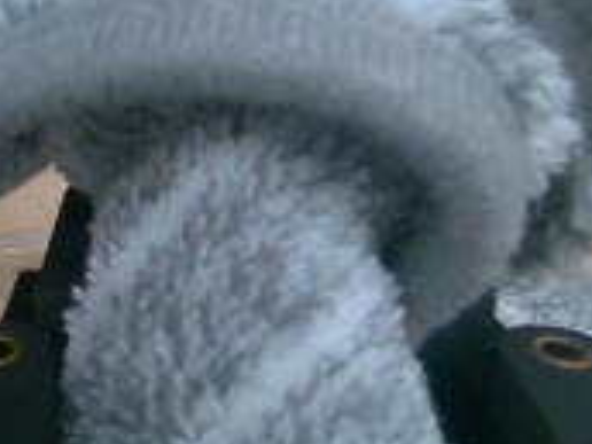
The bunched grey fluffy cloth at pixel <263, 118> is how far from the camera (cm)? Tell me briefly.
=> Looks like 6.6 cm.
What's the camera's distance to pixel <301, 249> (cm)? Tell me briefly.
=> Estimated at 6.5 cm.
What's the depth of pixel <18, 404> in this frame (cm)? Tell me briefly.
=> About 6.5 cm.
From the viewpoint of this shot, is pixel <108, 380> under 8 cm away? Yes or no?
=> yes
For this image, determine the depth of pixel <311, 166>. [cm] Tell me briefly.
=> Looks like 6.7 cm.
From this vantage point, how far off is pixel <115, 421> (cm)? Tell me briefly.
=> Close to 6.5 cm.
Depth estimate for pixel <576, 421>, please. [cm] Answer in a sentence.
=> It's 6.9 cm away.
